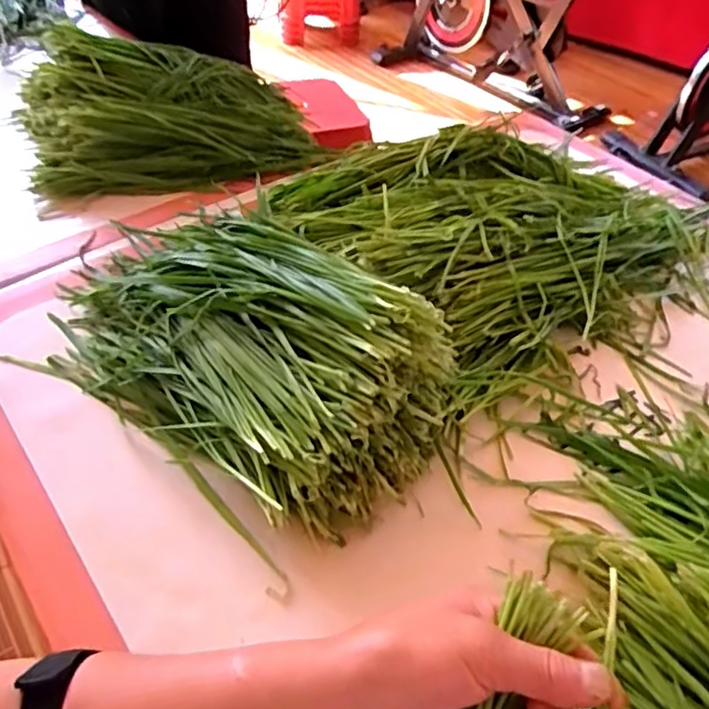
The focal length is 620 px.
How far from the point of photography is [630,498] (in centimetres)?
44.0

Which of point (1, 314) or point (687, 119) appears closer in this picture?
point (1, 314)

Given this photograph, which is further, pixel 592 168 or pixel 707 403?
pixel 592 168

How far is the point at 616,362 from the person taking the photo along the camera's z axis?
21.43 inches

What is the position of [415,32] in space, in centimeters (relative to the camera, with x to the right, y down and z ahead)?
(25.5, -135.4, 260.5)

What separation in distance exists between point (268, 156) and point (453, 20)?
218.9 cm

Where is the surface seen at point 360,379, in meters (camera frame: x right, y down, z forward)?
(0.004, 0.016, 0.395)

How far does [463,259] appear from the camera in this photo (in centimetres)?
53.4

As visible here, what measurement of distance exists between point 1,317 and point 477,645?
469 mm

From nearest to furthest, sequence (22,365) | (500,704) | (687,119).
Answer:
(500,704) → (22,365) → (687,119)

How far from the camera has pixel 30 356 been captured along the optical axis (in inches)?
19.94

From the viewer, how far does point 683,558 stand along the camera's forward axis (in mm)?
381

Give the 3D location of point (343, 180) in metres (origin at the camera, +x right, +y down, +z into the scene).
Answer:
(-0.011, -0.175, 0.624)

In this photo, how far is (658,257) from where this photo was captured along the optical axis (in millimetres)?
641

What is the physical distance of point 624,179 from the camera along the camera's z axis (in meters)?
0.778

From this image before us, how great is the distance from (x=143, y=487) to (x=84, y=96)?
0.467 m

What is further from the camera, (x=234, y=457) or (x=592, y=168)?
(x=592, y=168)

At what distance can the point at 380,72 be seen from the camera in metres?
2.626

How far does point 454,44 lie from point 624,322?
2.396 meters

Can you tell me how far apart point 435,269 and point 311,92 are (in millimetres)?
1176

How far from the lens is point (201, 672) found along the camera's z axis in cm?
28.8

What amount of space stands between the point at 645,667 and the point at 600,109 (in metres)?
2.484

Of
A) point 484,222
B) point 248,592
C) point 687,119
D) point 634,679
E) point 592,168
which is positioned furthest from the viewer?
point 687,119
